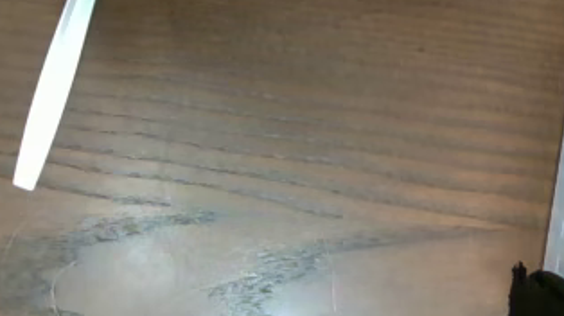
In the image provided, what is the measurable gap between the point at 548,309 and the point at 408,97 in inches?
5.55

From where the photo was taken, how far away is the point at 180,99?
0.21 meters

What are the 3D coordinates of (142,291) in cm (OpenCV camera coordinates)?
(-5.4, 5.1, 22.7)

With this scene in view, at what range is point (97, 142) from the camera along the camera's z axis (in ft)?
0.70

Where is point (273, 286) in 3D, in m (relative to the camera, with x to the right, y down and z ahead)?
(-0.004, 0.049, 0.233)

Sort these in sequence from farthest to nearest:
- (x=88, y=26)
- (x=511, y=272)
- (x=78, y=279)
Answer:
1. (x=511, y=272)
2. (x=78, y=279)
3. (x=88, y=26)

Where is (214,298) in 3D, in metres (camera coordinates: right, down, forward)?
(-0.027, 0.054, 0.231)

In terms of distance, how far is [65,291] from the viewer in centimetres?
22.4

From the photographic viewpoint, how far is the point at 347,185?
227 millimetres

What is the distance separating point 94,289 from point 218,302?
4.8cm

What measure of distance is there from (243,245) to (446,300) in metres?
0.08

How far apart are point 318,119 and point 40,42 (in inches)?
4.17

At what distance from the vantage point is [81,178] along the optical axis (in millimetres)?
214

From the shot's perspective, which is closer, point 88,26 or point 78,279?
point 88,26

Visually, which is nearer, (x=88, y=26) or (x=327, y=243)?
(x=88, y=26)

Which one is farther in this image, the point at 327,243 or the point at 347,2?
the point at 327,243

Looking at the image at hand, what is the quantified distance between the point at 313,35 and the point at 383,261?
9.2 cm

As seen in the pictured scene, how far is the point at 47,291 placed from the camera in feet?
0.73

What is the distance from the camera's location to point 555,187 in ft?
0.78

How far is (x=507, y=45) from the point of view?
0.731 ft

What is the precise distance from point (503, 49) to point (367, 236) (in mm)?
87

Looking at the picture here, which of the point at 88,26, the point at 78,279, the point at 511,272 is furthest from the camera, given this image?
the point at 511,272

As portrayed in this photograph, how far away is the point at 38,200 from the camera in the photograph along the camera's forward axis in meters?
0.21
